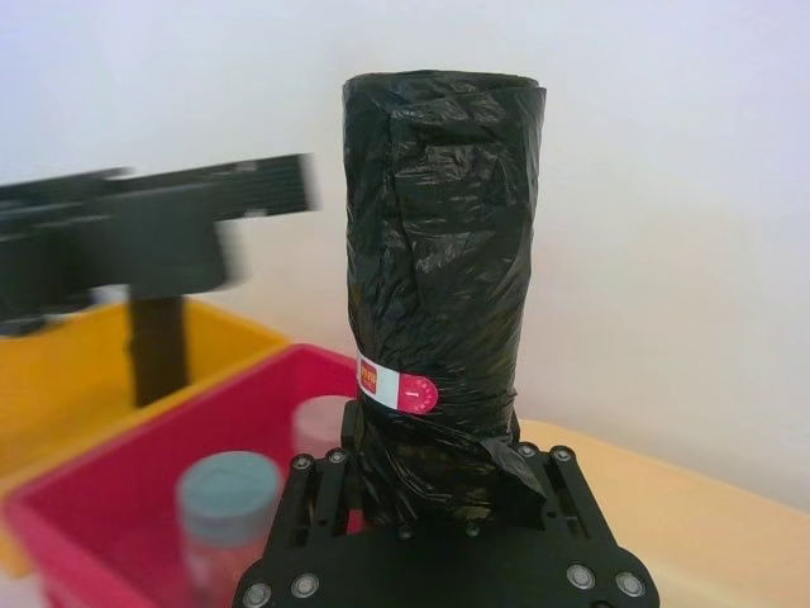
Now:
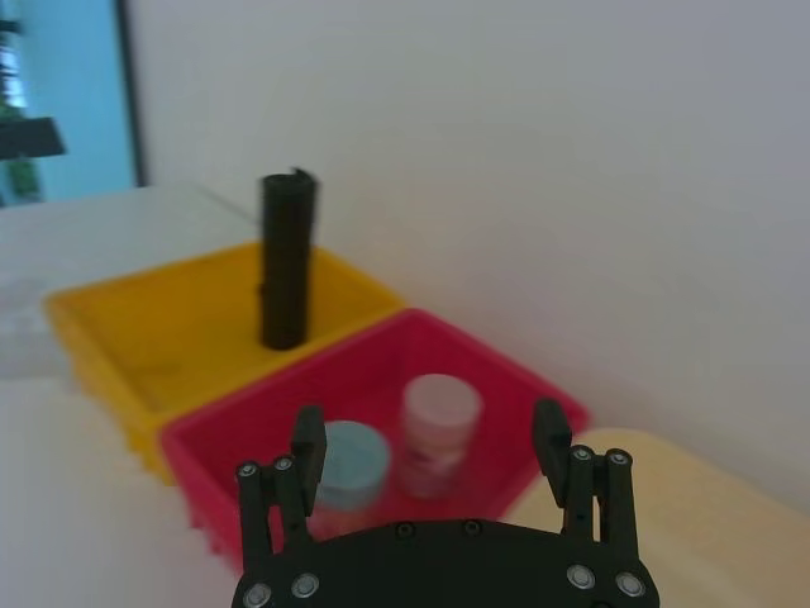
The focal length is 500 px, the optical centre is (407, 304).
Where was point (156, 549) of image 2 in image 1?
out of view
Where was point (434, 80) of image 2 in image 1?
hidden
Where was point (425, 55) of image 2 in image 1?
hidden
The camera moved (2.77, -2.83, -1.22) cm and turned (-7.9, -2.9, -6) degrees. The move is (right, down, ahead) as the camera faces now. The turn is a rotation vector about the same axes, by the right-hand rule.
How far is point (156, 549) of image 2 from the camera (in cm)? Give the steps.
Same point in image 1: out of view, so can't triangulate
Estimated depth ~ 32.7 cm
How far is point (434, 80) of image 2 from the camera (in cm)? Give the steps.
Same point in image 1: hidden, so can't triangulate
Estimated depth ~ 45.6 cm
